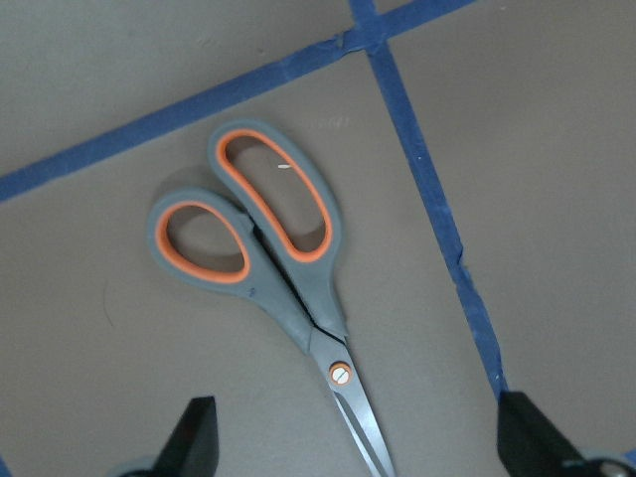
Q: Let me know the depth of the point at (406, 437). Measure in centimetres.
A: 22.5
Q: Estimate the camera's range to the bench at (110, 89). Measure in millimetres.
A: 193
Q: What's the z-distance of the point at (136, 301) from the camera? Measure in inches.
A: 8.2
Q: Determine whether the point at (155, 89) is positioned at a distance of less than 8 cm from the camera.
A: no
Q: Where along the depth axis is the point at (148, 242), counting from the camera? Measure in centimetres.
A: 20.4
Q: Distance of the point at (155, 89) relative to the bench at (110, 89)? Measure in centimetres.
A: 1.9
